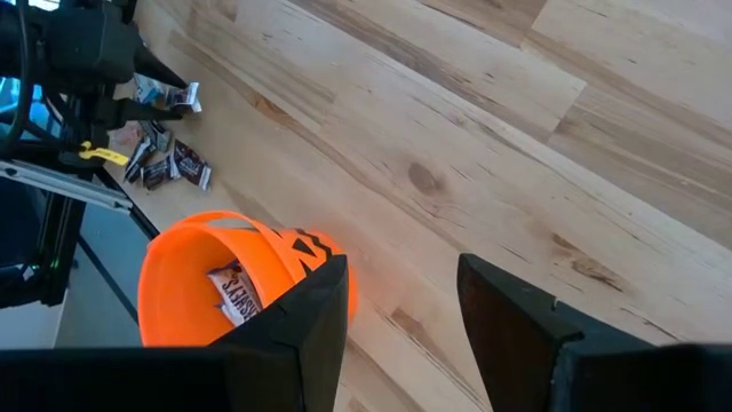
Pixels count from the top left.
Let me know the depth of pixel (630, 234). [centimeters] 22.2cm
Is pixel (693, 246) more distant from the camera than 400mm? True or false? false
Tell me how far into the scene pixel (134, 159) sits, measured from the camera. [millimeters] 471mm
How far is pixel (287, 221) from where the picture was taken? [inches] 14.1in
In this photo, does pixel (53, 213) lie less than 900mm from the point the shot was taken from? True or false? true
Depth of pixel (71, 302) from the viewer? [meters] 2.509m
